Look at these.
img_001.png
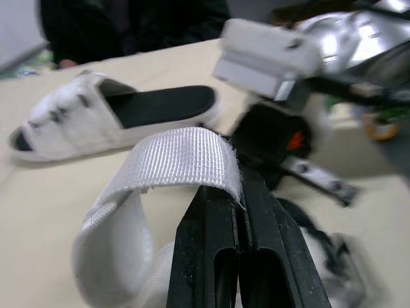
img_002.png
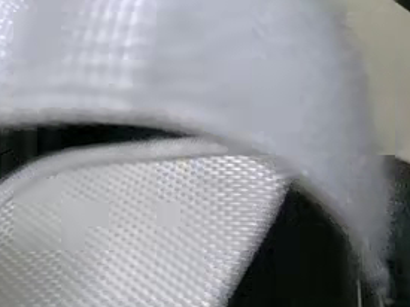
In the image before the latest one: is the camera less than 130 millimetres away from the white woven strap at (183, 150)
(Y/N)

Y

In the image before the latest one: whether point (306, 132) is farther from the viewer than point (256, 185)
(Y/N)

Y

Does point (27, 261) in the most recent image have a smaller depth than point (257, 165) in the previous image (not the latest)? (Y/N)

Y

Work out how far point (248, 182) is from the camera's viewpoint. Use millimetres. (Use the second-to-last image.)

80 millimetres

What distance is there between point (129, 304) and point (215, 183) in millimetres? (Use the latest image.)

29 millimetres

